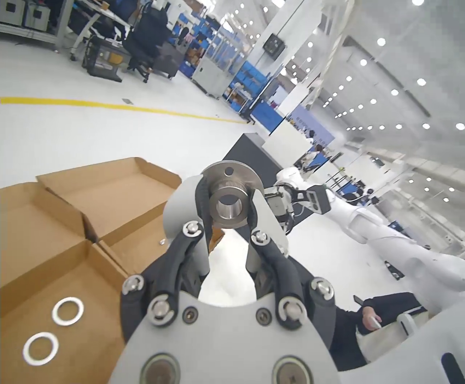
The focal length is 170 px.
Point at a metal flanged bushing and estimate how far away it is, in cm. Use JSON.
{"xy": [231, 182], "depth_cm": 12.9}
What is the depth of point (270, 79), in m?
5.509
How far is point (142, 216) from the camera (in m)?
0.479
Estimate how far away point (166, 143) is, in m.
2.292
